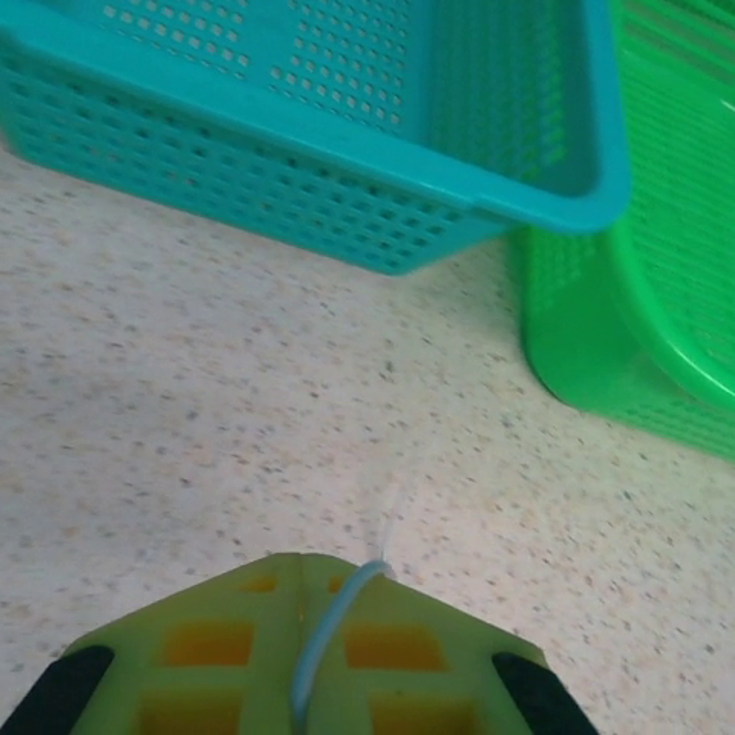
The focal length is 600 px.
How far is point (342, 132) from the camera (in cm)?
17.5
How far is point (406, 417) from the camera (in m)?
0.268
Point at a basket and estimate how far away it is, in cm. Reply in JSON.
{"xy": [374, 133], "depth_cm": 17.8}
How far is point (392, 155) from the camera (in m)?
0.178
